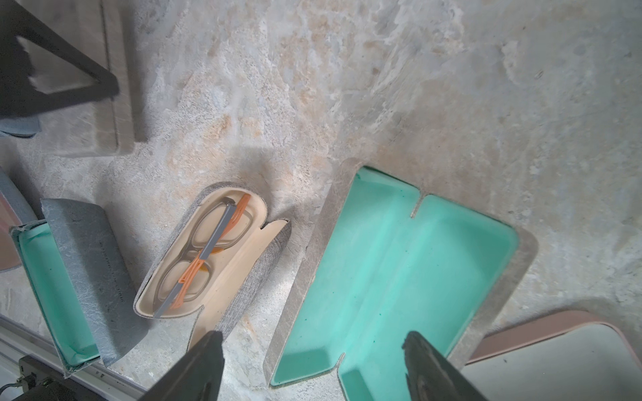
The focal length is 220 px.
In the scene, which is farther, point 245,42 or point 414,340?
point 245,42

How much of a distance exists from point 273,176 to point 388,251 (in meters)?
0.11

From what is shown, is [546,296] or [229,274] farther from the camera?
[229,274]

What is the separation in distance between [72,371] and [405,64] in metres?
0.44

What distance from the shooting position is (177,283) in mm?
200

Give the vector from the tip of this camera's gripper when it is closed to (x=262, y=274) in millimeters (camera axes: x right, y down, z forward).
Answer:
(-36, -7, 66)

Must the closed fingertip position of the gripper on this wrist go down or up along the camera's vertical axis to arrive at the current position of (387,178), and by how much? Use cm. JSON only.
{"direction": "up", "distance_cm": 6.7}

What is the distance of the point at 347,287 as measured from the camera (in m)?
0.18

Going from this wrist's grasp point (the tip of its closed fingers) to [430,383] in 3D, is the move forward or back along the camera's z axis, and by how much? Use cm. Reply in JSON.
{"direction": "back", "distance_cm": 2.3}

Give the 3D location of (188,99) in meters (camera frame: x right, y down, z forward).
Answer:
(-0.124, -0.102, 0.225)

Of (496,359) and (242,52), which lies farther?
(242,52)

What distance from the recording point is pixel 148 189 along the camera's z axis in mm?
260

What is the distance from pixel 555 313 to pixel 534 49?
155 millimetres

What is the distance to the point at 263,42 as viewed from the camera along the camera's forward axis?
0.625ft

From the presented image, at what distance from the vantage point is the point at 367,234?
0.543 ft

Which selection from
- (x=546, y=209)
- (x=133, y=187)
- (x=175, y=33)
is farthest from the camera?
(x=133, y=187)

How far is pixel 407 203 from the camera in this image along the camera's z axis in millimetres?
157

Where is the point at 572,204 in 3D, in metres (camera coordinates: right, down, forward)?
(0.160, -0.002, 0.139)

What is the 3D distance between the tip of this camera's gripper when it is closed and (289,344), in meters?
0.08

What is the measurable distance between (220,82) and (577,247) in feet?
0.96

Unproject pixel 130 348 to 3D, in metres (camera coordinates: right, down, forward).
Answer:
(-0.196, 0.140, 0.242)

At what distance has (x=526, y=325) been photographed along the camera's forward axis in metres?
0.15

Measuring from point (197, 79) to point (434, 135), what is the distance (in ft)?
0.71

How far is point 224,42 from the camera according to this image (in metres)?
0.20

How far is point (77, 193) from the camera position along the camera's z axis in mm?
306

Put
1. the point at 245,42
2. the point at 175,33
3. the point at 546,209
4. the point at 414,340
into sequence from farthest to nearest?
1. the point at 175,33
2. the point at 245,42
3. the point at 546,209
4. the point at 414,340

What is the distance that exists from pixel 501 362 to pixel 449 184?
4.89 inches
